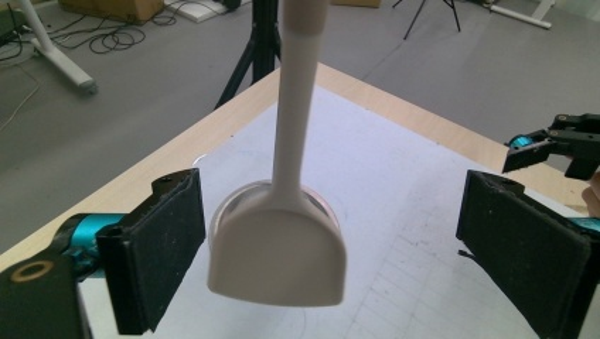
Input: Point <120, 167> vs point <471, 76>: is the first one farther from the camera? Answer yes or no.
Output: No.
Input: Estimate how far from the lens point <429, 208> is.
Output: It's 0.403 metres away.
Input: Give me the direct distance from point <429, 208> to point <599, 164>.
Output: Best guess: 0.172 metres.
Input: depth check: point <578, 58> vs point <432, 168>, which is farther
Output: Point <578, 58> sits farther back.
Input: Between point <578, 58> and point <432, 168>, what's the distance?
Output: Approximately 2.770 metres.
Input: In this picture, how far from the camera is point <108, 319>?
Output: Looks like 0.277 metres.
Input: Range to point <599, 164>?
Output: Looks like 0.273 metres.
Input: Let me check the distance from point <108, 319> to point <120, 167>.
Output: About 1.025 metres, straight-line.
